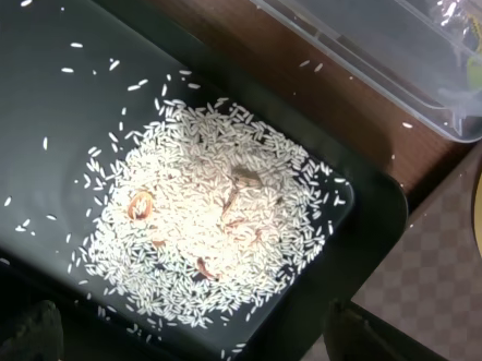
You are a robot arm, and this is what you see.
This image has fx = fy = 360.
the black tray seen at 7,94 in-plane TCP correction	11 cm to the left and 3 cm up
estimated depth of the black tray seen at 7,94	20 cm
